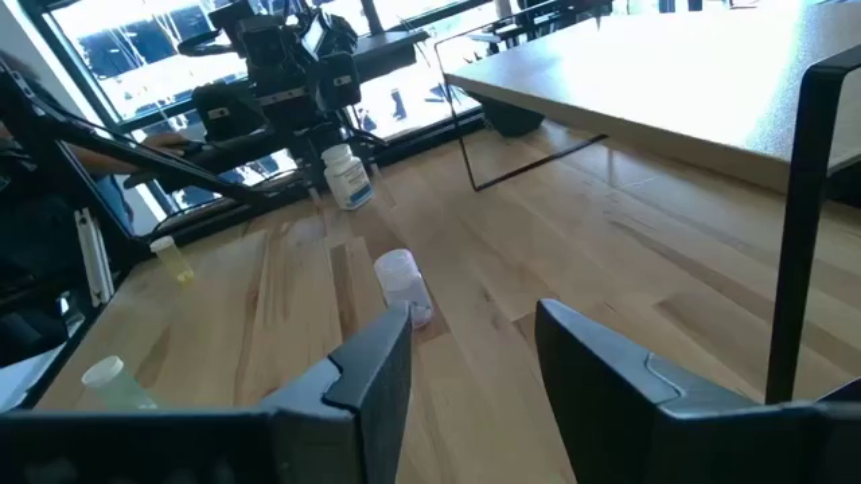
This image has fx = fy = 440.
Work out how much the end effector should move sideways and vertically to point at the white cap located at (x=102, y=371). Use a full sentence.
In the plane perpendicular to the gripper's axis, the tool must move to align with the white cap located at (x=102, y=371) by 10.5 inches left and 6.0 inches down.
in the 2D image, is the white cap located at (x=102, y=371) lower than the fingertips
Yes.
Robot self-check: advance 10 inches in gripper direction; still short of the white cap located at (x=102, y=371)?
No
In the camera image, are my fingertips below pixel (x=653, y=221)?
Yes.
